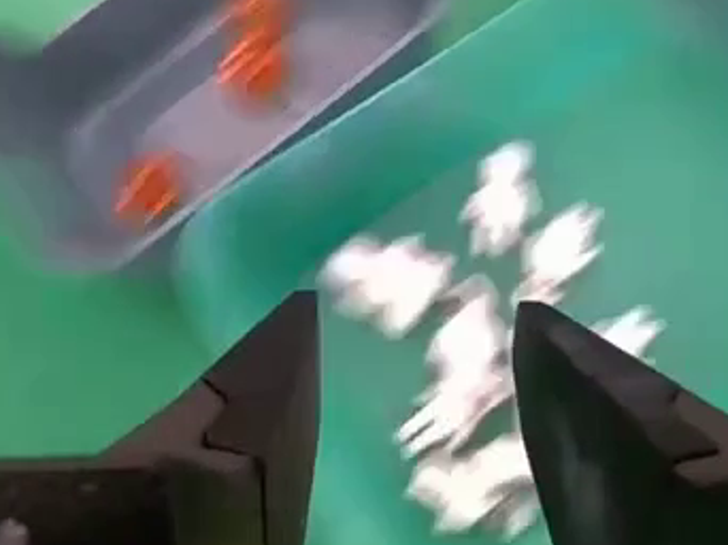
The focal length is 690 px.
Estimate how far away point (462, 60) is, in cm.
20.9
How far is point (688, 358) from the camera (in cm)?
22.0
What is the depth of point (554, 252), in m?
0.232
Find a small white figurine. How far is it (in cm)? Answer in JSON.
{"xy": [503, 203], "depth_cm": 23.6}
